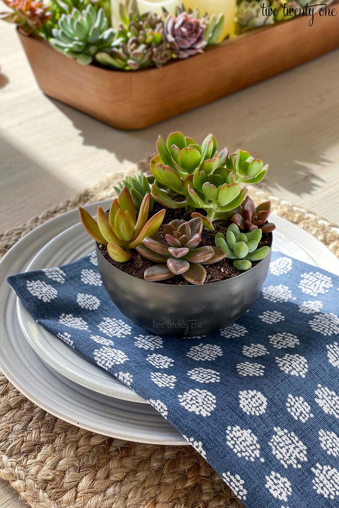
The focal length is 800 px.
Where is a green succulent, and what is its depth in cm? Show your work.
Location: (201, 174)
Edges: (150, 166), (258, 181)
Size in the image = √((258 − 150)² + (181 − 166)²) = 109 px
Physical size ≈ 8.2 cm
Depth = focal length × physical size / size in the image = 800 × 8.2 / 109 = 60.2 cm
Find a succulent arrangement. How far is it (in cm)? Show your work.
Location: (190, 213)
Edges: (94, 238), (268, 202)
Size in the image = √((268 − 94)² + (238 − 202)²) = 178 px
Physical size ≈ 13.2 cm
Depth = focal length × physical size / size in the image = 800 × 13.2 / 178 = 59.3 cm
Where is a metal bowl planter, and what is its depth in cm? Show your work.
Location: (183, 300)
Edges: (111, 298), (253, 300)
Size in the image = √((253 − 111)² + (300 − 298)²) = 142 px
Physical size ≈ 10.4 cm
Depth = focal length × physical size / size in the image = 800 × 10.4 / 142 = 58.6 cm
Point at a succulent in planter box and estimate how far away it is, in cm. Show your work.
Location: (82, 34)
Edges: (51, 46), (107, 23)
Size in the image = √((107 − 51)² + (46 − 23)²) = 61 px
Physical size ≈ 7.4 cm
Depth = focal length × physical size / size in the image = 800 × 7.4 / 61 = 97.0 cm
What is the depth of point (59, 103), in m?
1.133
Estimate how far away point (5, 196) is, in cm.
90.4
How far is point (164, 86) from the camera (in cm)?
102.0
